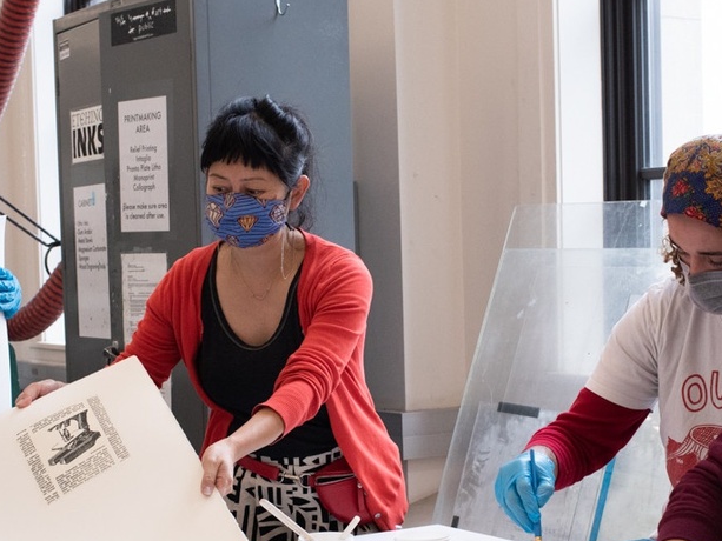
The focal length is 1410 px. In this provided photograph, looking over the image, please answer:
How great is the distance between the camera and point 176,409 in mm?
3755

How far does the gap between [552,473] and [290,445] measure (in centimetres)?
53

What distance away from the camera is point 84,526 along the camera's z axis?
6.33ft

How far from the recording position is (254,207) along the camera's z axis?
248cm

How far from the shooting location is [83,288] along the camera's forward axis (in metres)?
4.19

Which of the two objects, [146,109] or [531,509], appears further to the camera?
[146,109]

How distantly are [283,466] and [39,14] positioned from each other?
12.7ft

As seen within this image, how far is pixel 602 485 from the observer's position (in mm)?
2839

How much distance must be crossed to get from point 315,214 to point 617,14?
2.86ft

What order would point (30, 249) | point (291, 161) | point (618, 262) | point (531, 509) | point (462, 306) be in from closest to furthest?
1. point (531, 509)
2. point (291, 161)
3. point (618, 262)
4. point (462, 306)
5. point (30, 249)

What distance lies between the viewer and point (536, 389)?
3.09 m

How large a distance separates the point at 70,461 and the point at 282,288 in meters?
0.67

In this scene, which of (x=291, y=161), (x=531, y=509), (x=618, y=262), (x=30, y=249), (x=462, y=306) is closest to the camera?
(x=531, y=509)

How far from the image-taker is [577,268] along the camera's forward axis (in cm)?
305

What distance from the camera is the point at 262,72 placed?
11.7ft

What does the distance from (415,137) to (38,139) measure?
8.84ft

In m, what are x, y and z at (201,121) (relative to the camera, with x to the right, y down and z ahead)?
(-0.39, -0.37, 3.53)

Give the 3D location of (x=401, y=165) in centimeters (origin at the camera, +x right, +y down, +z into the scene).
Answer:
(10, -27, 363)

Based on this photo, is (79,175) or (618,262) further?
(79,175)

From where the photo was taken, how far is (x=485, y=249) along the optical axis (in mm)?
3600

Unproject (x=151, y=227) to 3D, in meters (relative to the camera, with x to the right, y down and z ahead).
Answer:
(-0.56, -0.11, 3.77)

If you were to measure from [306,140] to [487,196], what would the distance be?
3.72ft

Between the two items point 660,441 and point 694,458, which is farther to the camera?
point 660,441
